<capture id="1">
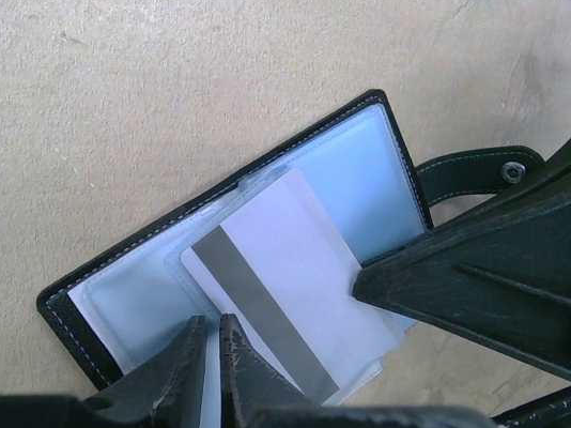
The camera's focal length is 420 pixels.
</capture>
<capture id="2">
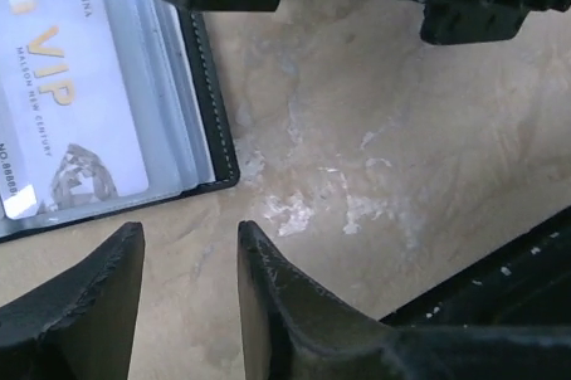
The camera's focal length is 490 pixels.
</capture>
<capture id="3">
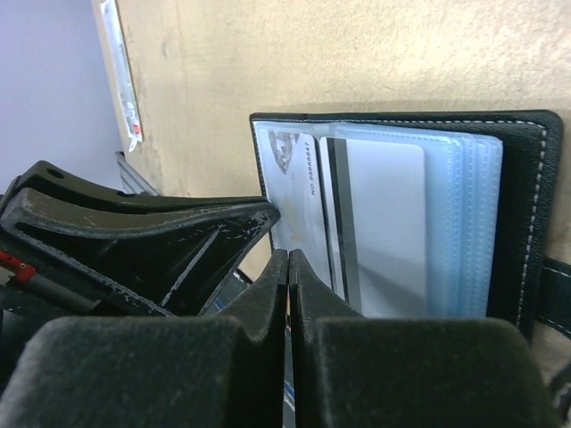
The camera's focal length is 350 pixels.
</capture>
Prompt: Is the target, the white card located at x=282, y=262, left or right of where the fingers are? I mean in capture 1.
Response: Right

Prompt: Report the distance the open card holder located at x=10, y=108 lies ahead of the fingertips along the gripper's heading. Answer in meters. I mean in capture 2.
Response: Approximately 0.044 m

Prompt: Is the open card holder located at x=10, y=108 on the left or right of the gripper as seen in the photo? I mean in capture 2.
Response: Left

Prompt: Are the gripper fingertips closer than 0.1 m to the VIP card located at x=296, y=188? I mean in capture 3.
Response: Yep

